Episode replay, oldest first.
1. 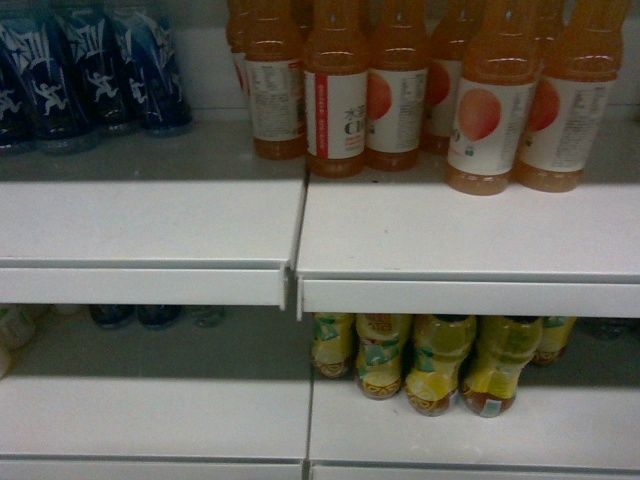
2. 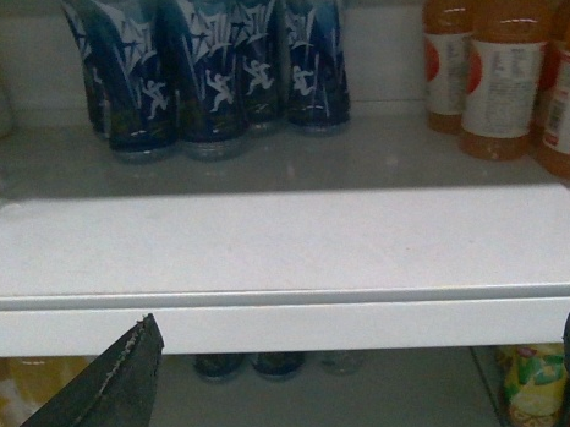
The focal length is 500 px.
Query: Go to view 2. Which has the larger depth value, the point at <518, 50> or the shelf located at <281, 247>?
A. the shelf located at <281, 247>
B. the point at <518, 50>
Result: B.
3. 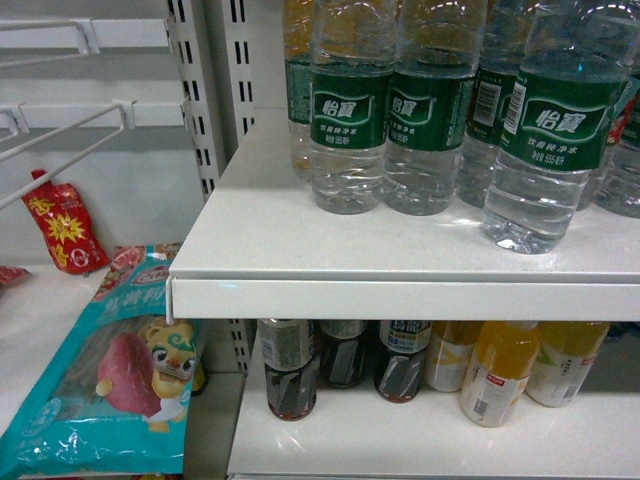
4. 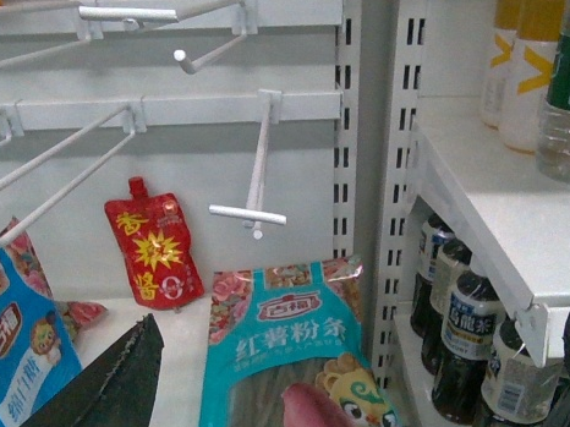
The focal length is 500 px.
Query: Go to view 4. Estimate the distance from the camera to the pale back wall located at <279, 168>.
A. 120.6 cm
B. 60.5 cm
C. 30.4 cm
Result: B.
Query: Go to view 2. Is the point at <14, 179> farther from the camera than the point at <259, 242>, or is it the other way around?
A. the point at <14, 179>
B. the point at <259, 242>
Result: A.
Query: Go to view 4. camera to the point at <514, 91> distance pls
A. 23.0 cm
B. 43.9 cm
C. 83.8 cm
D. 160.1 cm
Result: B.
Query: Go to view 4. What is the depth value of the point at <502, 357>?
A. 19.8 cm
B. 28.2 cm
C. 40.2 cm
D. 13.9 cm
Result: C.
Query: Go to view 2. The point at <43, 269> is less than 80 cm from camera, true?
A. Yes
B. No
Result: A.
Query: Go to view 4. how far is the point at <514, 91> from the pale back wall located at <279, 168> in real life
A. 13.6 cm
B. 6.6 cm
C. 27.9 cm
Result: C.
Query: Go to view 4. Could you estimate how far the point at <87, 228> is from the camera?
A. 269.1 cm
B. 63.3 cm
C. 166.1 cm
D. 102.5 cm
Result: B.
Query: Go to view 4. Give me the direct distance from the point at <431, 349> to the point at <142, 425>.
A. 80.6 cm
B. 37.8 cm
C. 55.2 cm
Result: C.
